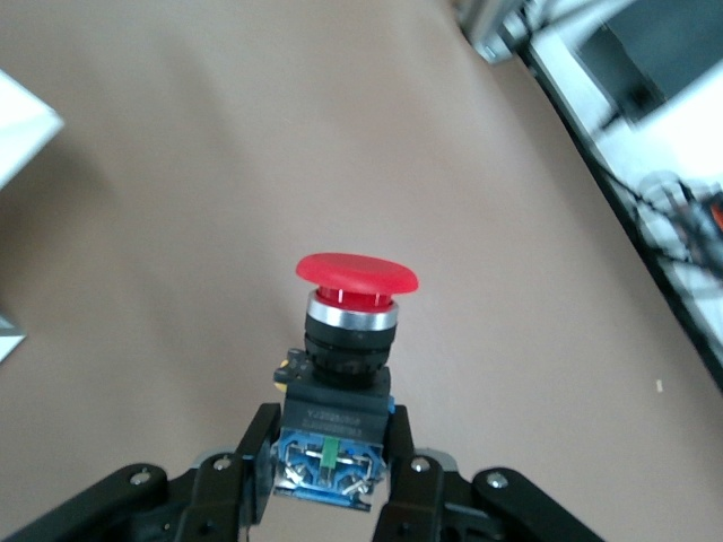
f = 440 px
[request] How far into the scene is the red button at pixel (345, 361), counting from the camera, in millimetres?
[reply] ~134 mm
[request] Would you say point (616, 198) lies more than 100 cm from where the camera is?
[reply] no
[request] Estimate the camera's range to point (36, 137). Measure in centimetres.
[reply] ~30.8 cm
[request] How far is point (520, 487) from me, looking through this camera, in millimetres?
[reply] ~106 mm
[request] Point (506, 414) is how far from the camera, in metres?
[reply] ~0.448 m
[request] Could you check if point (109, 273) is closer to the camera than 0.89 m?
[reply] yes
